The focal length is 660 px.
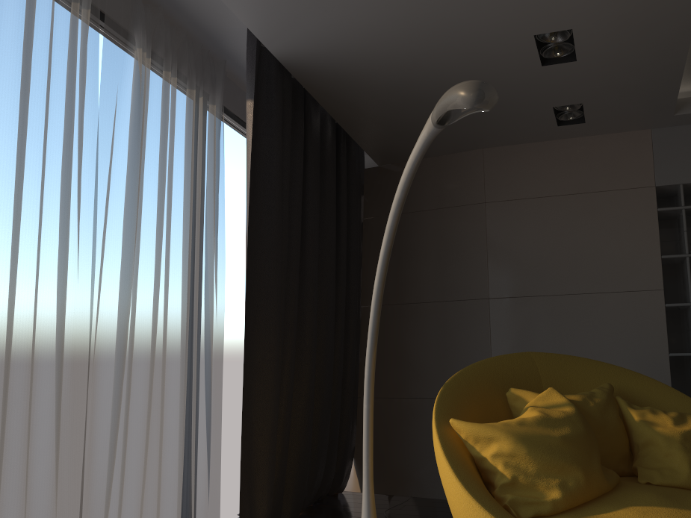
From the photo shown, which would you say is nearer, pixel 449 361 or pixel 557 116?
pixel 557 116

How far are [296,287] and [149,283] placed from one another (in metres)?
0.96

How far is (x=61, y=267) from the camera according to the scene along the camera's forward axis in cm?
253

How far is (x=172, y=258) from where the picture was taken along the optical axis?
11.0 ft

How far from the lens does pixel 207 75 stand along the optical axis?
372 cm

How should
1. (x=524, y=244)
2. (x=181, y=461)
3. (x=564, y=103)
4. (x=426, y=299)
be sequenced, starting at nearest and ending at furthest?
(x=181, y=461) < (x=564, y=103) < (x=524, y=244) < (x=426, y=299)

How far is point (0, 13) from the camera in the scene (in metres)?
2.42

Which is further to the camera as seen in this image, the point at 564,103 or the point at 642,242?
the point at 642,242

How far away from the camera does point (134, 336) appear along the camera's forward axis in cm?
304

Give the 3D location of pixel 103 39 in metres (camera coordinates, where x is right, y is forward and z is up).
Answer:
(-1.02, 2.90, 0.93)

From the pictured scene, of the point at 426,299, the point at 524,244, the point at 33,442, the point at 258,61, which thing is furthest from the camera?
the point at 426,299

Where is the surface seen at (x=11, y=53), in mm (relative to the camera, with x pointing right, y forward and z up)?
(-1152, 2404, 715)

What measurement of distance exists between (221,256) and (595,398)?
6.99ft

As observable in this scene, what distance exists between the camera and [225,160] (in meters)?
4.05

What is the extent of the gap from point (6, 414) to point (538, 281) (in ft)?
10.8

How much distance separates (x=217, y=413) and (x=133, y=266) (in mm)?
1120

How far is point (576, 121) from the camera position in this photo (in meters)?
4.23

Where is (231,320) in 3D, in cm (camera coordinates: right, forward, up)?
(-68, 402, -37)

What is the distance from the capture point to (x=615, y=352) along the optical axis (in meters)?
4.19

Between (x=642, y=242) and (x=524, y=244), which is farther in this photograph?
(x=524, y=244)

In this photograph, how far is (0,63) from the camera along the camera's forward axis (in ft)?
7.87

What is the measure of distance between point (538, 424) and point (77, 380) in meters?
1.79

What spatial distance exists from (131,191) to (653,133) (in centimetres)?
334
